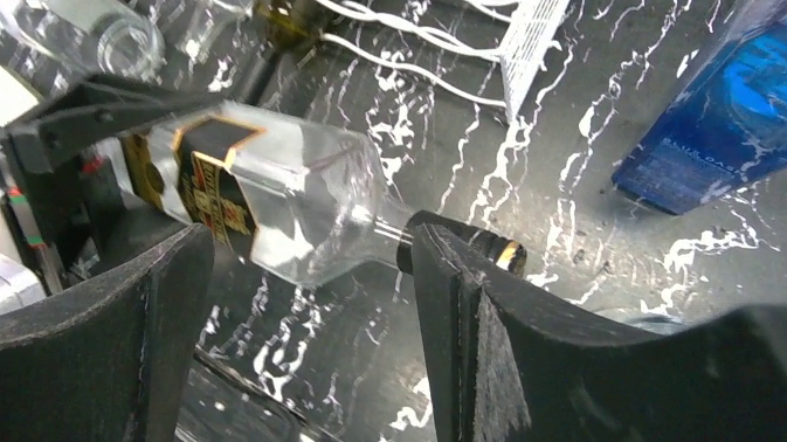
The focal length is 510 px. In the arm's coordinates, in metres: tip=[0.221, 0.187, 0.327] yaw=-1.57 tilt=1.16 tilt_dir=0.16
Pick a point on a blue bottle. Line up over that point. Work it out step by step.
Blue bottle: pixel (746, 122)
Going straight down, the gripper lands at: (386, 259)
Offset right in the image ~ 0.157 m
Offset up in the image ~ 0.055 m
Image right, in the arm's axes = (cos(yaw), sin(yaw)) = (cos(-1.57), sin(-1.57)) = (0.001, -1.000)
Image up, in the arm's axes = (-sin(yaw), cos(yaw)) = (1.000, 0.001)
Move = offset right * image right + offset up * image up = 0.157 * (0.001, -1.000) + 0.055 * (1.000, 0.001) = (0.055, -0.157) m
New position = tip + move = (0.221, 0.187) + (0.055, -0.157) = (0.276, 0.030) m
Distance to move = sqrt(0.055**2 + (-0.157)**2) = 0.166 m
Lined up before moving (within 0.02 m)? 0.166 >= 0.02, so no
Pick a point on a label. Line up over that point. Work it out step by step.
Label: pixel (206, 145)
Going straight down, the gripper lands at: (386, 259)
Offset right in the image ~ -0.086 m
Offset up in the image ~ 0.059 m
Image right, in the arm's axes = (cos(yaw), sin(yaw)) = (cos(-1.57), sin(-1.57)) = (0.001, -1.000)
Image up, in the arm's axes = (-sin(yaw), cos(yaw)) = (1.000, 0.001)
Move = offset right * image right + offset up * image up = -0.086 * (0.001, -1.000) + 0.059 * (1.000, 0.001) = (0.059, 0.086) m
New position = tip + move = (0.221, 0.187) + (0.059, 0.086) = (0.280, 0.273) m
Distance to move = sqrt(0.059**2 + 0.086**2) = 0.104 m
Lined up before moving (within 0.02 m)? 0.104 >= 0.02, so no
